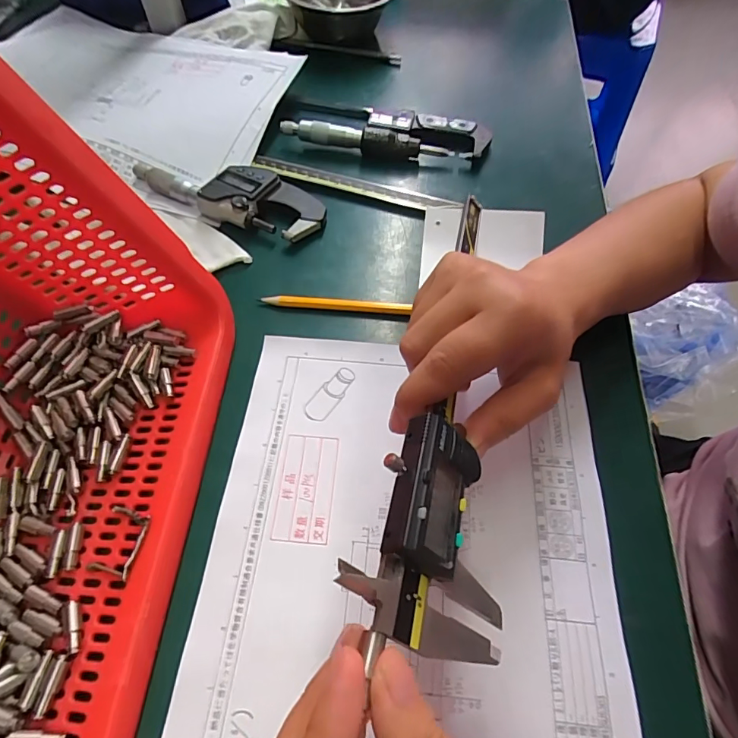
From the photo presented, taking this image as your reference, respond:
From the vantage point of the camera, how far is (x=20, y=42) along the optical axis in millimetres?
457

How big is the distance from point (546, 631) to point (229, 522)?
17.1 cm

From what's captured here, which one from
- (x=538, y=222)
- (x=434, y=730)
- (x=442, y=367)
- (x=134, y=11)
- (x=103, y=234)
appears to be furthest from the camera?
(x=134, y=11)

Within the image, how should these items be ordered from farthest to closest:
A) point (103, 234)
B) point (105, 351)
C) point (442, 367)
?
point (105, 351) → point (103, 234) → point (442, 367)

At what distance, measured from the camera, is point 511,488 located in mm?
256

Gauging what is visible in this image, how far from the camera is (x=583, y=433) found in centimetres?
26.8

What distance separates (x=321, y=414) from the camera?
28.0cm

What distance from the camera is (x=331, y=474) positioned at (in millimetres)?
262

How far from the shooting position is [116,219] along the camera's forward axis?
0.768ft

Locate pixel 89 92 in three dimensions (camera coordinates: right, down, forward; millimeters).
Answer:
(-261, -258, 421)

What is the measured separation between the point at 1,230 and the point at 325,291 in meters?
0.18

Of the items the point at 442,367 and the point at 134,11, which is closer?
the point at 442,367

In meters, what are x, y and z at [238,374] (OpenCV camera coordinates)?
(-0.087, 0.004, 0.300)

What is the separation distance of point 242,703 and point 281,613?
3.9cm

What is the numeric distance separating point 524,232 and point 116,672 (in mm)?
359

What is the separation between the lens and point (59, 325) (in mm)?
277

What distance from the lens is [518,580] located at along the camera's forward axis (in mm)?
232

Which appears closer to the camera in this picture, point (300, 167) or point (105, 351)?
point (105, 351)

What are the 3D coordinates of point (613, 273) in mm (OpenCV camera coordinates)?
(141, -55, 260)

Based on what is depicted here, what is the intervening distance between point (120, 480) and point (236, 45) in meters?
0.43

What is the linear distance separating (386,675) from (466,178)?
0.38 m

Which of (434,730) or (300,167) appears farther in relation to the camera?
(300,167)

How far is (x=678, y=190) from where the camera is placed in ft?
1.01
